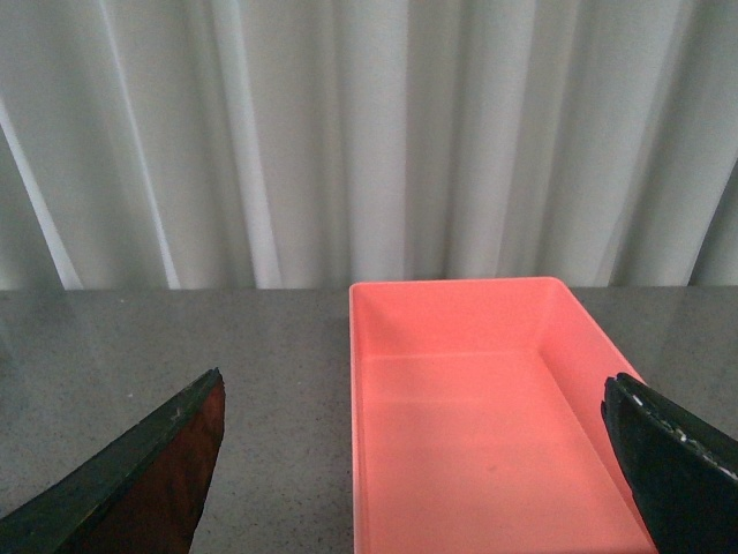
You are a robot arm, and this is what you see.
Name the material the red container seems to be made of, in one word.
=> Plastic
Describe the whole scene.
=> An empty coral-red bin sits on a dark grey, speckled surface, right of centre. Pale grey curtains hang in folds across the background. Two dark gripper fingers reach in from the lower left and lower right edges.
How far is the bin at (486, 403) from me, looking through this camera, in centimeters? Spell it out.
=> Fifty centimetres
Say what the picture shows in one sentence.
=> A gripper's two dark fingers are in front of an empty coral-red bin on a dark grey surface, with a light grey curtain behind.
